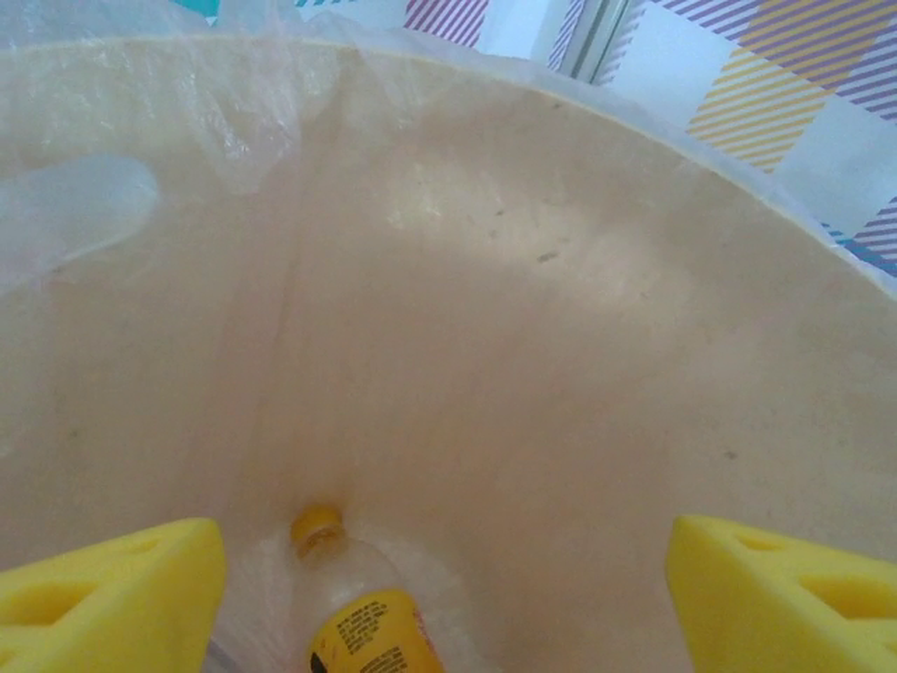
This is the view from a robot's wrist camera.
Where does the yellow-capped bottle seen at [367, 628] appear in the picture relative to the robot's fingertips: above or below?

Below.

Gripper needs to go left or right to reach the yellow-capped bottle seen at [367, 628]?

Left.

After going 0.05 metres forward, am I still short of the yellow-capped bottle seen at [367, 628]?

Yes.

